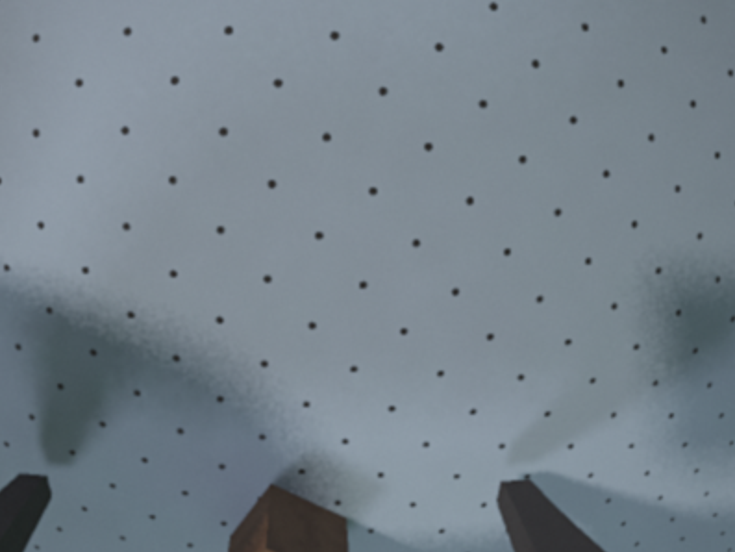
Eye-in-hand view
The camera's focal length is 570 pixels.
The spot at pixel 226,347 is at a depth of 0.100 meters.
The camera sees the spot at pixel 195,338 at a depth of 0.099 meters.
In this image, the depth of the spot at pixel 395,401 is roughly 0.107 meters.
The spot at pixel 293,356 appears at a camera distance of 0.102 meters.
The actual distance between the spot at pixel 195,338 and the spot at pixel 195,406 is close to 0.015 meters.
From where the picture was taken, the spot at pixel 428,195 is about 0.095 meters away.
